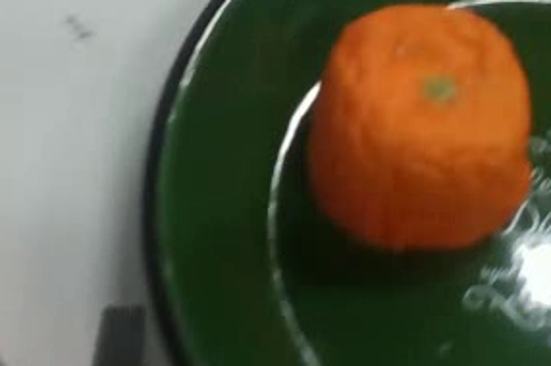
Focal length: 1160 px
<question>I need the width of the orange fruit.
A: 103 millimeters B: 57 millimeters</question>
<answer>B</answer>
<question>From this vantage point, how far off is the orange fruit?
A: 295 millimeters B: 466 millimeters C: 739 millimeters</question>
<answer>A</answer>
